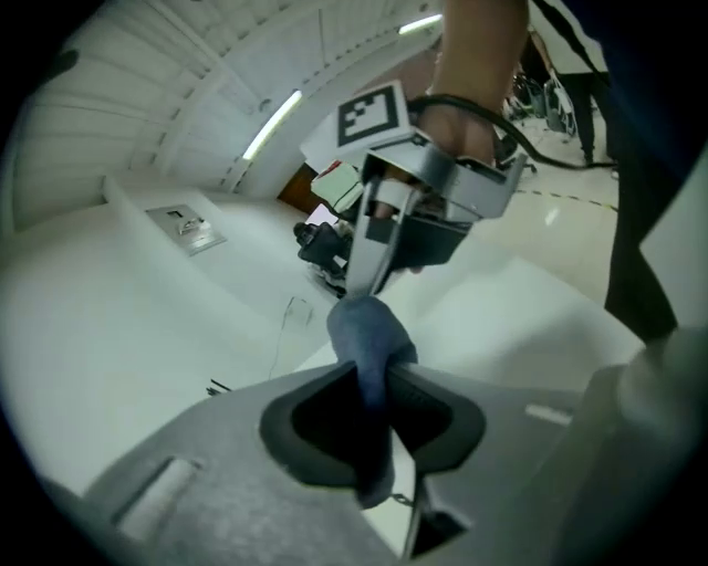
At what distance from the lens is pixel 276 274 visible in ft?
4.839

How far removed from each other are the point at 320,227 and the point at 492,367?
1797 millimetres

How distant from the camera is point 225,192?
89.47 inches

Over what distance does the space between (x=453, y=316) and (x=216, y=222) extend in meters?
1.874

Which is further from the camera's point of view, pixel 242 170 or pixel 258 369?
pixel 242 170

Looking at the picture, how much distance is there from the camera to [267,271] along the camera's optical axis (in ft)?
4.608

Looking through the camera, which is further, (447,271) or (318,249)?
(318,249)

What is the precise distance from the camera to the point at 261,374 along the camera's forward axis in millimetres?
794

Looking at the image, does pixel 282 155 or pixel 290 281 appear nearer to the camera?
pixel 290 281

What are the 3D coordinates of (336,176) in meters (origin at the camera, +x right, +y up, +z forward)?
(-0.158, 0.693, 0.990)

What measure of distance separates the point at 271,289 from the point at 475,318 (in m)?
1.406

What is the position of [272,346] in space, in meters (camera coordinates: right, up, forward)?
(-0.556, -0.417, 0.942)

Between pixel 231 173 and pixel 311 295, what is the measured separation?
266.4cm

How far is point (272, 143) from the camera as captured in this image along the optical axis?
2.299 meters

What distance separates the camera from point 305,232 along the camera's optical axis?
172.0cm

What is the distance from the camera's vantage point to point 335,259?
1906 millimetres

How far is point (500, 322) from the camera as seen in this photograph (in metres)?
0.159

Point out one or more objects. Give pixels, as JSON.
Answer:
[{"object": "cloth", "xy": [367, 331]}]
